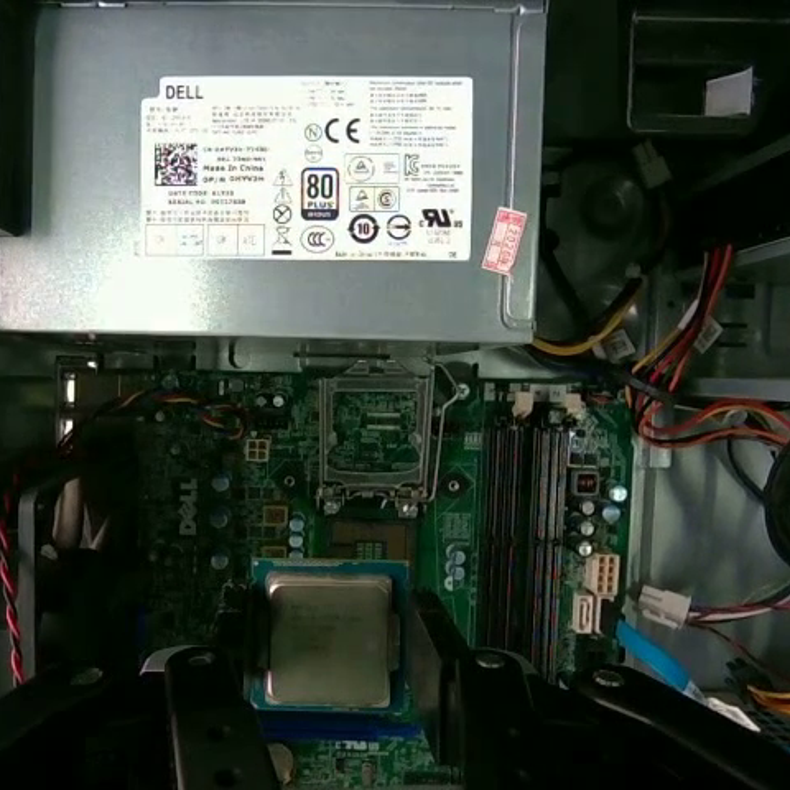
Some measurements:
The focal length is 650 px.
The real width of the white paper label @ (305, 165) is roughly 4 centimeters.
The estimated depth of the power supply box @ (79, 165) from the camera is 15 centimeters.
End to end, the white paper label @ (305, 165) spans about 8 centimeters.
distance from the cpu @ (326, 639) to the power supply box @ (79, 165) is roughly 13 centimeters
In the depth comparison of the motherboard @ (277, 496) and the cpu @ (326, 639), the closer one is the cpu.
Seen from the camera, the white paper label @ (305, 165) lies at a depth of 15 centimeters.
